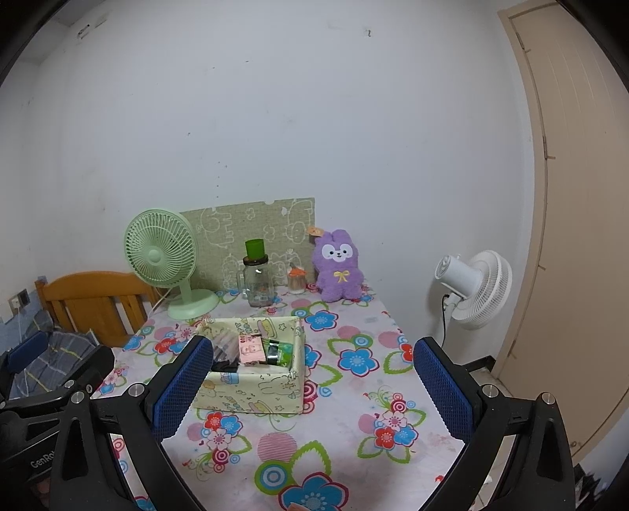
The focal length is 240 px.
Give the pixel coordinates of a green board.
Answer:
(252, 236)

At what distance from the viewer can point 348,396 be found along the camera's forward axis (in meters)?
0.365

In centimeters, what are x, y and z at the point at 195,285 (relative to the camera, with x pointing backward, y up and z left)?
(-78.8, -5.6, 41.7)

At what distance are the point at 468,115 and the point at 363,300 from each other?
83.3cm

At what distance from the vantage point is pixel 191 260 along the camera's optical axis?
1.842 ft

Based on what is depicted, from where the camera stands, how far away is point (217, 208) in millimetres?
710

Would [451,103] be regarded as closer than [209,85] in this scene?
No

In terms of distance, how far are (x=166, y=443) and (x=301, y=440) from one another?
8.66 inches

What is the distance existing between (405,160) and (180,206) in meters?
0.761

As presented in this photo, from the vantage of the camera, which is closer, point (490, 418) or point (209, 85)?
point (490, 418)

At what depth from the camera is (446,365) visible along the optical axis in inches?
3.16

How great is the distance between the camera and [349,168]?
70.9cm

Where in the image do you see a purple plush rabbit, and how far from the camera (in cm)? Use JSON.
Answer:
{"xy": [338, 265], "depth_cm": 68.4}

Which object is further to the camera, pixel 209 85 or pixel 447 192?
pixel 447 192

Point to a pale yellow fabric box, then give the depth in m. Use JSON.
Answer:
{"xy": [252, 387], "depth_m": 0.304}

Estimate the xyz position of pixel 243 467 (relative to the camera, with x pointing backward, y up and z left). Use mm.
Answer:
(-242, -274, 95)

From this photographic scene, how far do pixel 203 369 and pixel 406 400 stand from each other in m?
0.363

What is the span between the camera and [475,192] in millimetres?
770

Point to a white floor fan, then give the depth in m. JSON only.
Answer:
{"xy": [474, 289], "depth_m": 0.673}

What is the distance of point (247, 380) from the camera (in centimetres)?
29.9

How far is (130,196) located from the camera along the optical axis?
25.51 inches
